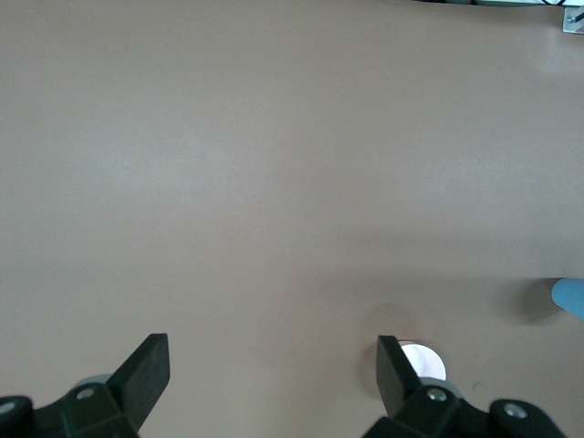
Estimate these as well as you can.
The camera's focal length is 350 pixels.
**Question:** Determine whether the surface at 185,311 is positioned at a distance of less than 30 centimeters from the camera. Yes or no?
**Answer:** no

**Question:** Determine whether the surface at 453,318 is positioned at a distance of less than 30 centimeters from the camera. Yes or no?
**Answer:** no

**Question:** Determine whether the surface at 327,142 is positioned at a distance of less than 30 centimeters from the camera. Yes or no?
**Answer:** no

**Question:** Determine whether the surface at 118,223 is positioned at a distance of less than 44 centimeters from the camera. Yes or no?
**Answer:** no

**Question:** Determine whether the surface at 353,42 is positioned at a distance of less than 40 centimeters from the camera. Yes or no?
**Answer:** no

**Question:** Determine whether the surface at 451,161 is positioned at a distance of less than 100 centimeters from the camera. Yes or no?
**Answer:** yes

